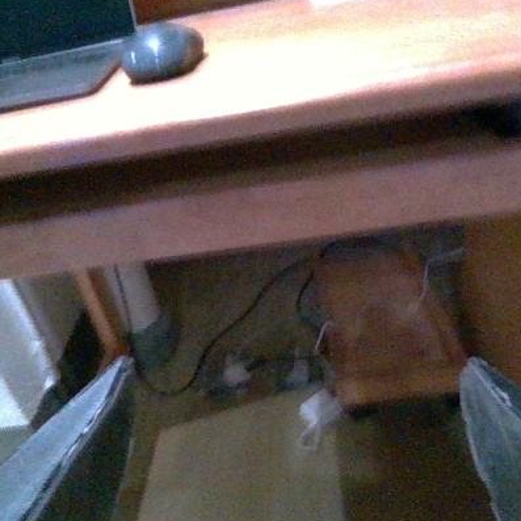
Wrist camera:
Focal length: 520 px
Q1. How far must the arm move sideways so the gripper is aligned with the mouse near (160, 51)?
A1. left by 0.083 meters

Q2. How far forward must the end effector still travel before its fingertips come level with the mouse near (160, 51)?
A2. 0.373 meters

Q3. My hand camera: how far up or down to the mouse near (160, 51) from my aim?
A3. up by 0.006 meters

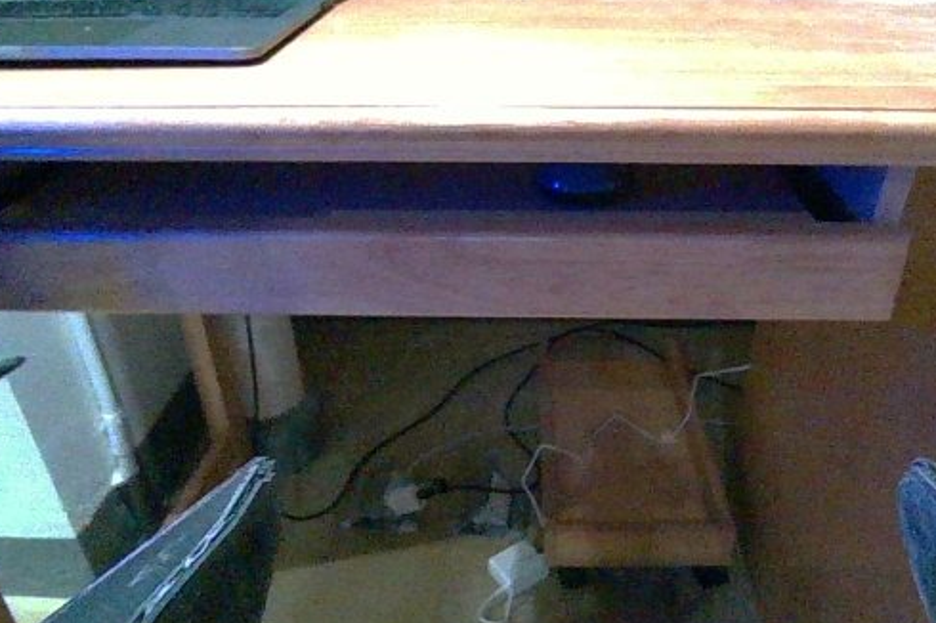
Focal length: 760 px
Q4. How far must the arm move sideways so the gripper is aligned with the mouse near (583, 182)?
A4. right by 0.023 meters

Q5. How far forward must the end effector still travel before its fingertips come level with the mouse near (583, 182)?
A5. 0.300 meters

